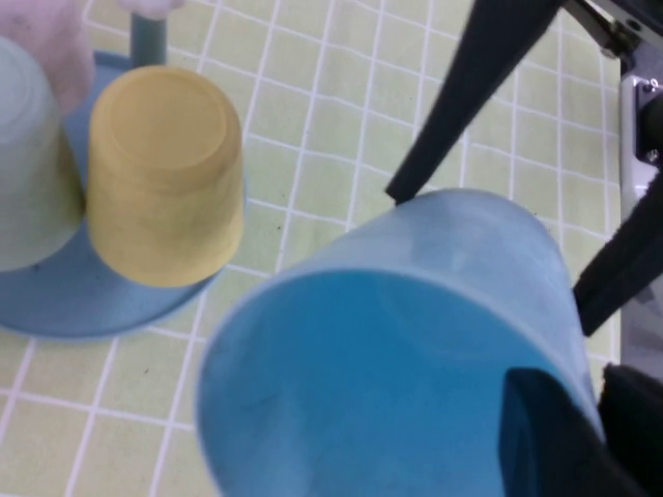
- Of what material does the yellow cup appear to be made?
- Apparently plastic.
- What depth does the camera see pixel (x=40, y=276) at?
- 36.9 centimetres.
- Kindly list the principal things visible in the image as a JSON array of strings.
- ["light blue cup", "yellow upside-down cup", "pale greenish upside-down cup", "pink object", "blue rack with a peg", "dark gripper fingers", "pale yellow surface with grid lines"]
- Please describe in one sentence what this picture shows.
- A robotic gripper with dark fingers is at a light blue cup above a pale yellow surface with a grid of light lines, near a blue rack holding other items.
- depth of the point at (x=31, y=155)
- 25.8 centimetres.
